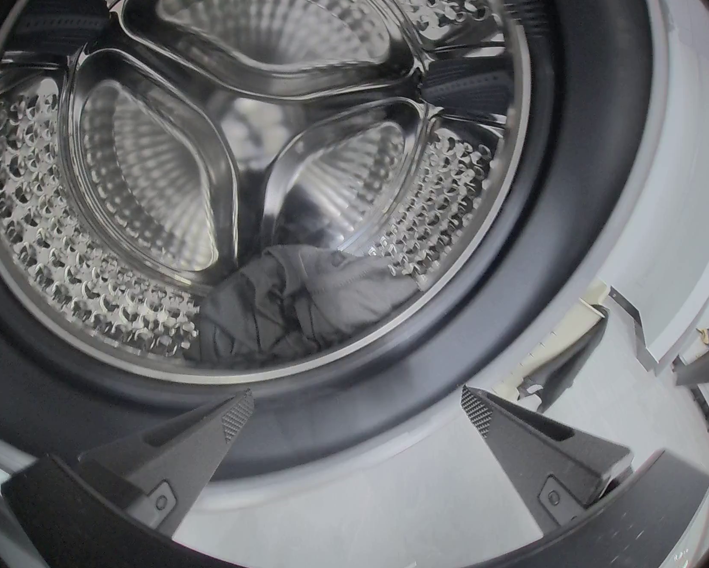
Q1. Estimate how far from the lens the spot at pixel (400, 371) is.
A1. 16.3 centimeters.

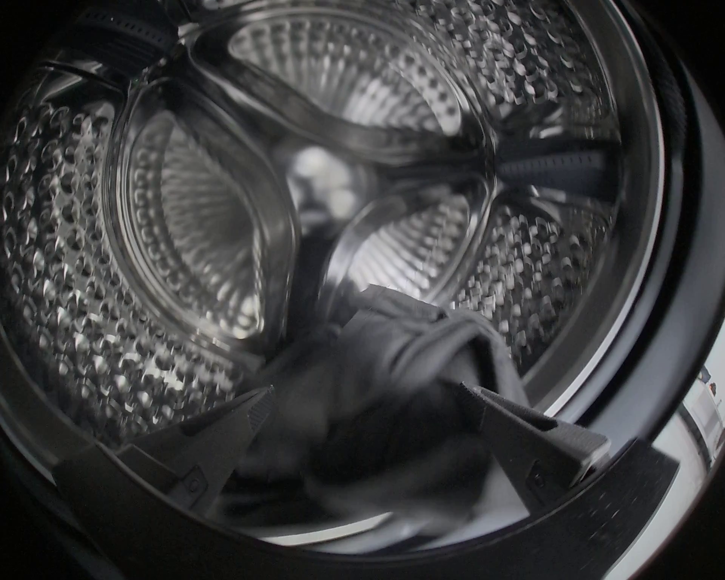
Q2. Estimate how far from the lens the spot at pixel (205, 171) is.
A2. 14.4 centimeters.

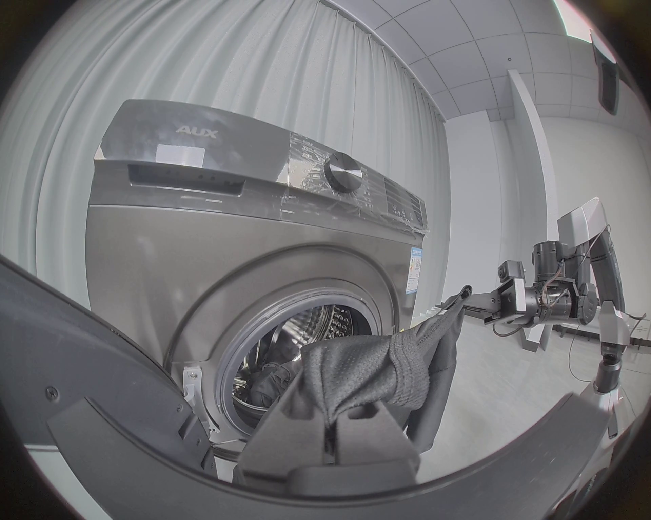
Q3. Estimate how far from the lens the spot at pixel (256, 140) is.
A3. 17.0 centimeters.

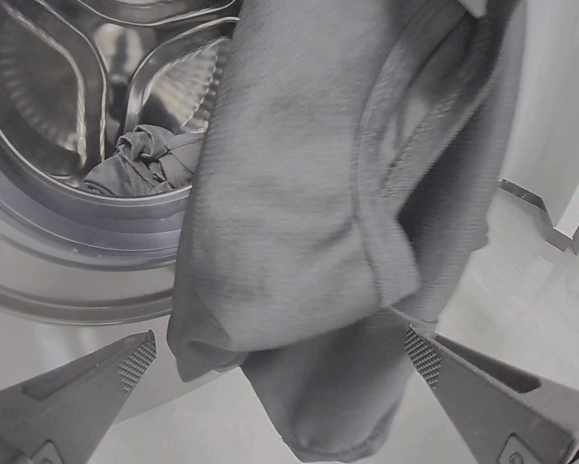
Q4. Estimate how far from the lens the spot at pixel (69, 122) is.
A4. 31.6 centimeters.

